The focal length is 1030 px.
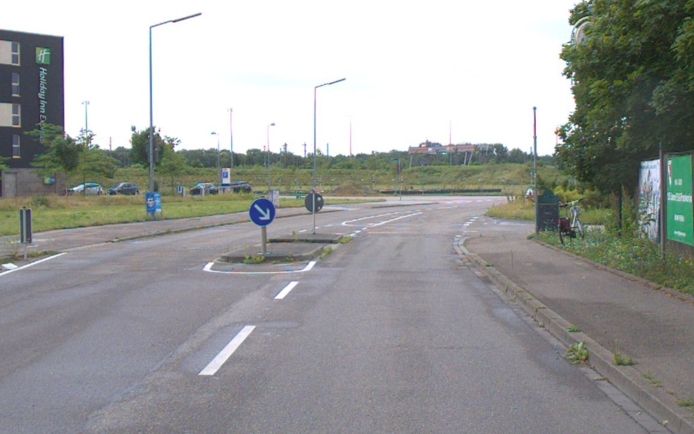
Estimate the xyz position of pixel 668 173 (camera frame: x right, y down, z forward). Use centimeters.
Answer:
(631, -82, 1988)

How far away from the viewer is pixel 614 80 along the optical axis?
15222mm

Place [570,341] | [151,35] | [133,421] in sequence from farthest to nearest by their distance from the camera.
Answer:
1. [151,35]
2. [570,341]
3. [133,421]

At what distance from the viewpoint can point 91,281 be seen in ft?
59.6

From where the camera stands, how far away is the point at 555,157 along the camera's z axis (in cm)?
2403

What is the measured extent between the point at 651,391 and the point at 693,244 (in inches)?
428

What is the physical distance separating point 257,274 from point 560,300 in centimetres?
762

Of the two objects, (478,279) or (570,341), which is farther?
(478,279)

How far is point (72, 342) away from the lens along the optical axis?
418 inches

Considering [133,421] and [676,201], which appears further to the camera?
[676,201]

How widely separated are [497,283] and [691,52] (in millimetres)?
5689

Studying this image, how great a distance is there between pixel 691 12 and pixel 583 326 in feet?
16.9

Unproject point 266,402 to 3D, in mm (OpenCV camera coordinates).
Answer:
(-581, 1285, 7545)

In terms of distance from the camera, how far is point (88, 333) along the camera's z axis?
11.3 metres

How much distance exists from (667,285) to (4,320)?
28.8 ft

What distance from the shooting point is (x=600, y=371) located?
8.85 metres

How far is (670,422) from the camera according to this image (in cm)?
683

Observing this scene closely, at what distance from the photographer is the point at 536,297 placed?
13962 millimetres

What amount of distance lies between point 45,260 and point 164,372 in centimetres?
1584

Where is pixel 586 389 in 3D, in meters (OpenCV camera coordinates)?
(1.89, 1.30, 8.06)

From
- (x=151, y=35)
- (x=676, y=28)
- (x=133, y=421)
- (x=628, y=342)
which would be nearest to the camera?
(x=133, y=421)

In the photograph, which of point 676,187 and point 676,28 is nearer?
point 676,28

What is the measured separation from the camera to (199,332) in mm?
11376
